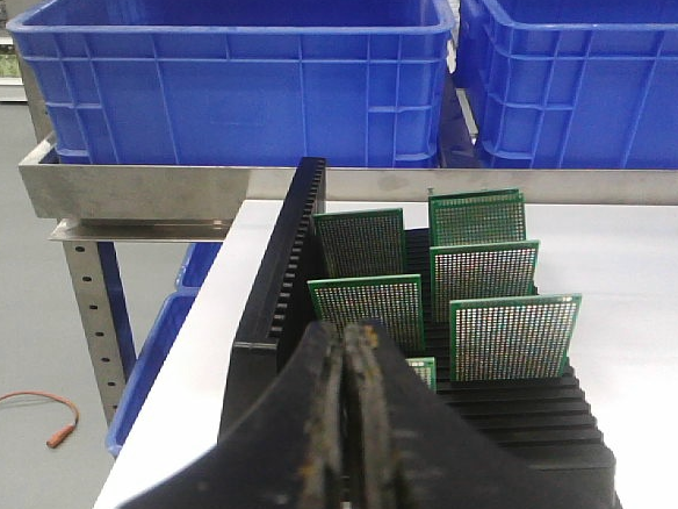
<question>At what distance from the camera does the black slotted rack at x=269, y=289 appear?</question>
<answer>Approximately 29.4 cm.</answer>
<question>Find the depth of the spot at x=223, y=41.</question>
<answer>The depth is 52.2 cm.</answer>
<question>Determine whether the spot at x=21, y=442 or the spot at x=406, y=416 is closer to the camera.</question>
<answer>Should be the spot at x=406, y=416.</answer>
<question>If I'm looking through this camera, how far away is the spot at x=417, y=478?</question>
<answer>It's about 6.4 cm away.</answer>
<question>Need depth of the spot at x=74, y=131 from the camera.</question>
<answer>The camera is 58.9 cm from the spot at x=74, y=131.</answer>
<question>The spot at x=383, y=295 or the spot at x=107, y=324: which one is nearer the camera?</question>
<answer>I'd say the spot at x=383, y=295.</answer>
